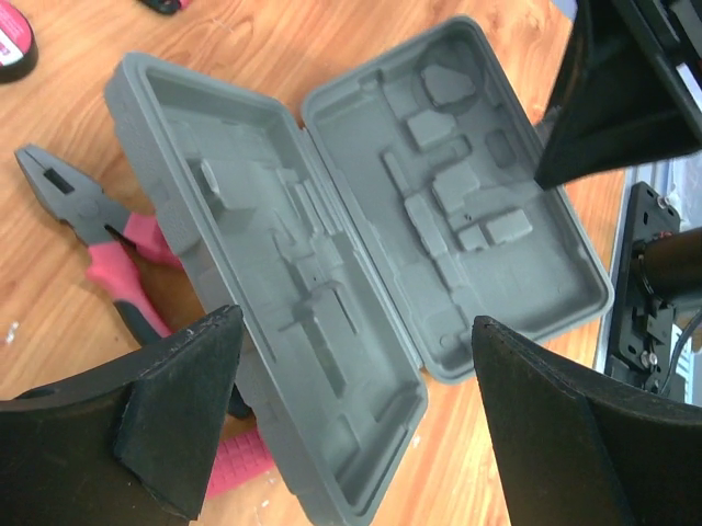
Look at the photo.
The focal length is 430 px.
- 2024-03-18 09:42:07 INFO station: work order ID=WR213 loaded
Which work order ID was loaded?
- The work order ID loaded was WR213.
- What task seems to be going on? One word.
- Manipulation
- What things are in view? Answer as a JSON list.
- ["open grey plastic case", "pliers with pink and black handles", "pink handle", "round pink and black object", "black gripper fingers", "wooden surface"]
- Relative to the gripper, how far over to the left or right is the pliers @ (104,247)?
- Left 4.6 inches
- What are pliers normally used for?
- They are used for gripping, bending or cutting things such as wire.
